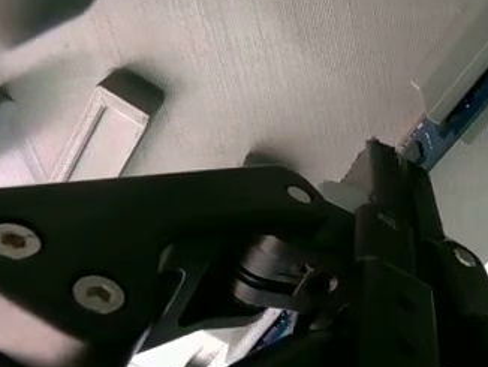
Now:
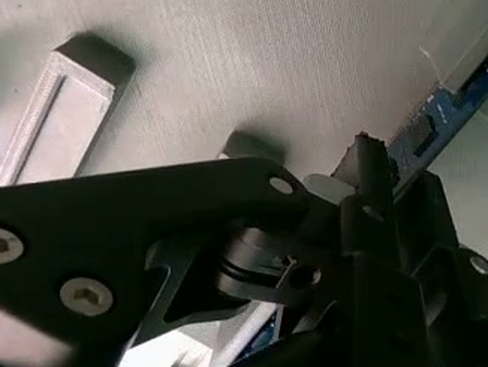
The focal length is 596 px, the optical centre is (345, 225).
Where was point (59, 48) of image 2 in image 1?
[101, 83]
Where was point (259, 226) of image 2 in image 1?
[277, 235]
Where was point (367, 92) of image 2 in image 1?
[365, 119]
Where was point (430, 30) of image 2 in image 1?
[420, 67]
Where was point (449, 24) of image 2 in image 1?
[436, 63]
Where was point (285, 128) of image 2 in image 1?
[293, 149]
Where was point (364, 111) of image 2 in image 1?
[363, 136]
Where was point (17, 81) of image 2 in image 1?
[62, 109]
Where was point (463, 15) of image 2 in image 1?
[447, 56]
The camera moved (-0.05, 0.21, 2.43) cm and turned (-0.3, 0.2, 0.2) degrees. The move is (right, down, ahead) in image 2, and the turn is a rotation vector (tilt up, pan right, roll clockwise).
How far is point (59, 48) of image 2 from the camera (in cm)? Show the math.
Match in image 1: (101, 83)
Lens distortion: small
Without the rotation = (101, 83) rotated by (0.3, -0.2, -0.2) degrees = (98, 80)
Parallax in x = 98 − 59 = 39 px
Pixels from centre = 98 − 345 = -247 px
Depth = (focal length × move right − pixels from centre × move ahead) / parallax = (596 × (-0.05) − (-247) × 2.43) / 39 = (-29.8 − (-600.21)) / 39 = 570.41 / 39 = 14.6 cm
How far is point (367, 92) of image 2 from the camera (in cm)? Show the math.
Match in image 1: (365, 119)
Lens distortion: small
Without the rotation = (365, 119) rotated by (0.3, -0.2, -0.2) degrees = (363, 116)
Parallax in y = 116 − 92 = 24 px
Pixels from centre = 116 − 225 = -109 px
Depth = (focal length × move down − pixels from centre × move ahead) / parallax = (596 × 0.21 − (-109) × 2.43) / 24 = (125.16 − (-264.87)) / 24 = 390.03 / 24 = 16.3 cm
